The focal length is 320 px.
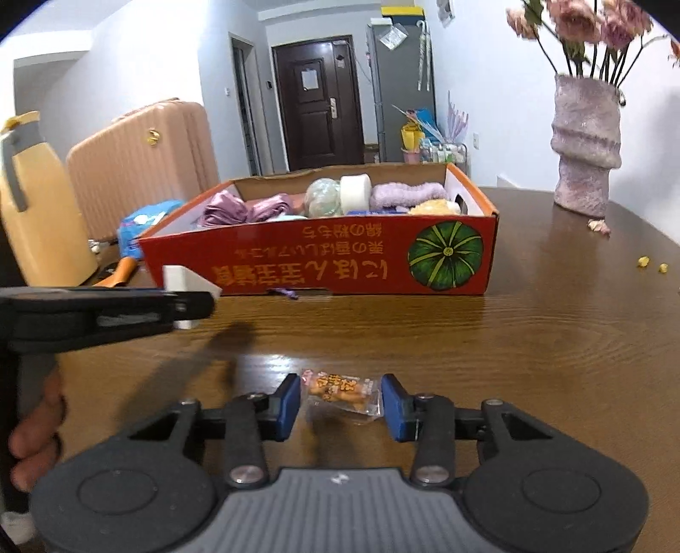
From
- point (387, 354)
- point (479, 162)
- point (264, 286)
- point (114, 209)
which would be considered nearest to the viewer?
point (387, 354)

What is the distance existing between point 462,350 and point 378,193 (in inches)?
9.83

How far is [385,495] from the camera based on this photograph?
0.050 meters

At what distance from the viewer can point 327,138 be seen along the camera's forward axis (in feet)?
13.778

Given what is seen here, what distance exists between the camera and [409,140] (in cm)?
233.5

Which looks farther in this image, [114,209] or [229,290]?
[114,209]

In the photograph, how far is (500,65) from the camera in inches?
37.67

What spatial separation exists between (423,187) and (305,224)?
219 millimetres

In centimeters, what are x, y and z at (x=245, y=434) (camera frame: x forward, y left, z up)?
(7.2, 2.4, -3.2)

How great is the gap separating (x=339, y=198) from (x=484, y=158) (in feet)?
4.748

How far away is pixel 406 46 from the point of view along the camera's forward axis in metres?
2.069

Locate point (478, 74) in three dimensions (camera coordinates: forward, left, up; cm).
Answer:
(123.4, -73.5, 124.4)

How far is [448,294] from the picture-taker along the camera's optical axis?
25.1cm

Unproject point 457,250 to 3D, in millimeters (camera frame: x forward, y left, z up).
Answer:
(224, -87, 42)

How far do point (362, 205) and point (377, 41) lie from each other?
2842 mm

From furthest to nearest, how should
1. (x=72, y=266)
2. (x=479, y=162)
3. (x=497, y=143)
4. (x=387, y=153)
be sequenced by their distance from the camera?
1. (x=387, y=153)
2. (x=479, y=162)
3. (x=497, y=143)
4. (x=72, y=266)

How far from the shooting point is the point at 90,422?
0.545 ft

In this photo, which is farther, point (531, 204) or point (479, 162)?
point (479, 162)

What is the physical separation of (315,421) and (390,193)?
30.4cm

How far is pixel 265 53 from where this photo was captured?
10.920ft

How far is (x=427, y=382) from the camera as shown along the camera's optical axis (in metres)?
0.181

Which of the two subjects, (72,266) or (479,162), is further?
(479,162)

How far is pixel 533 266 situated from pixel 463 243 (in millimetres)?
119
